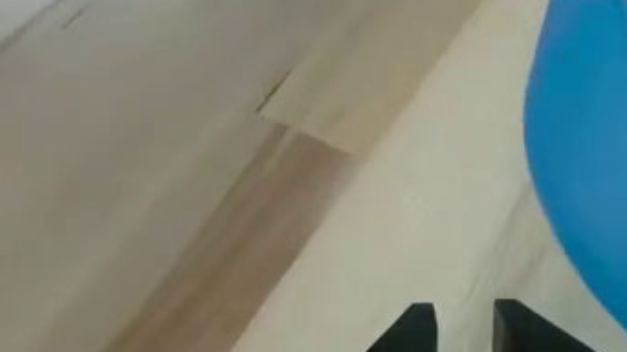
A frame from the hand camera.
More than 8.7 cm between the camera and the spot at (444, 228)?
yep
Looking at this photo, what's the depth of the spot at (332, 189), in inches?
6.7
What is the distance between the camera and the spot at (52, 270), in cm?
16.4
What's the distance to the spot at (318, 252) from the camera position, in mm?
158
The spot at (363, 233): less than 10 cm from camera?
nope
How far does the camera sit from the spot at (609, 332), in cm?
13.4
